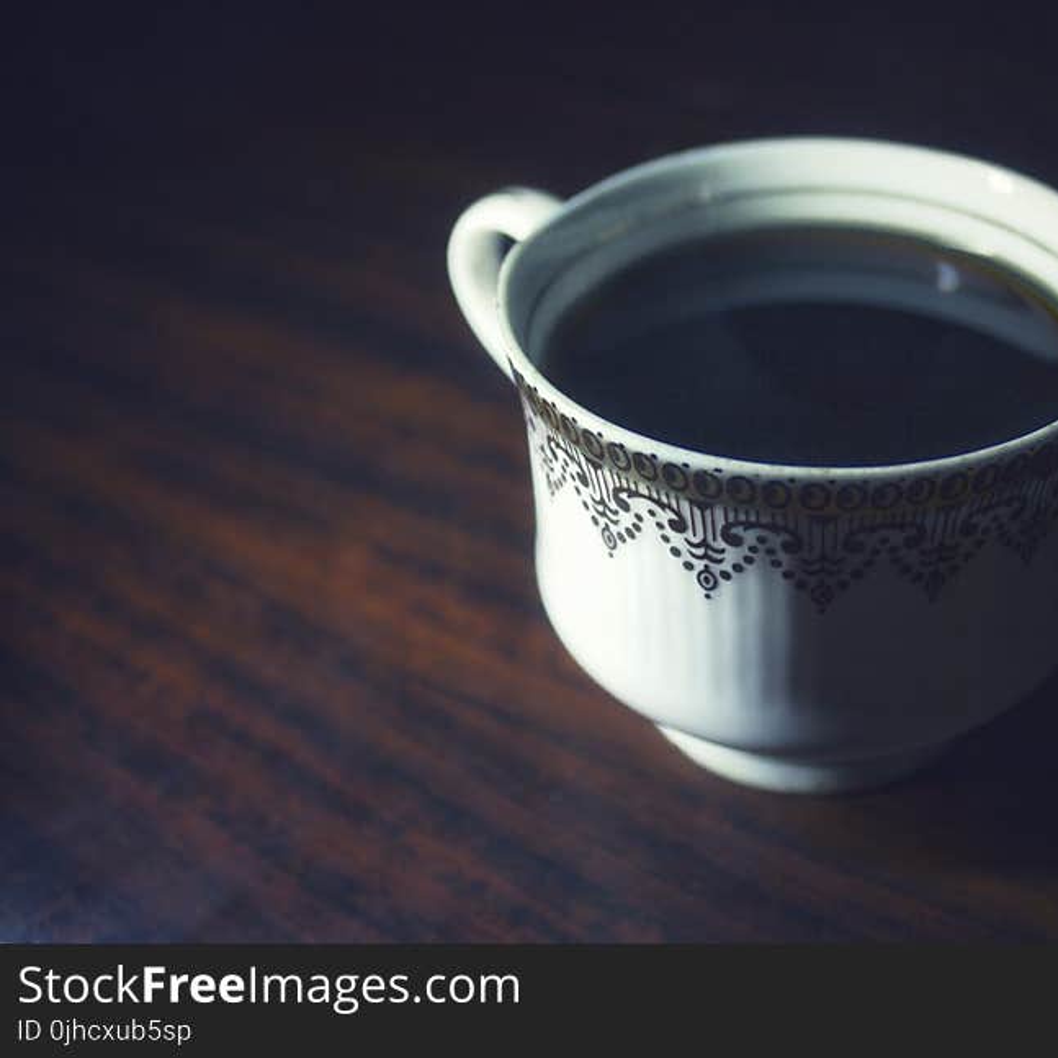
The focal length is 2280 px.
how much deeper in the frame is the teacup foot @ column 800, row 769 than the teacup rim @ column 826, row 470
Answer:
about 5.7 cm
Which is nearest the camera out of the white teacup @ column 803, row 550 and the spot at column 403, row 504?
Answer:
the white teacup @ column 803, row 550
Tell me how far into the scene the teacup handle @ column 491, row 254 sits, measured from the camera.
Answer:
about 33.0 cm
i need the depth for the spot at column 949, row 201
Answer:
about 33.9 cm
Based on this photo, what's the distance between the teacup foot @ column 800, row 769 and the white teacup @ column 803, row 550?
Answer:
about 5.5 cm
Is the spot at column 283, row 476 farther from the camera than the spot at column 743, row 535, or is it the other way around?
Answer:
the spot at column 283, row 476
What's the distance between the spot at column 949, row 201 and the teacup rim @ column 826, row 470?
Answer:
about 8.4 cm
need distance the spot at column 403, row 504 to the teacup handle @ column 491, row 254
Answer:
about 6.8 cm
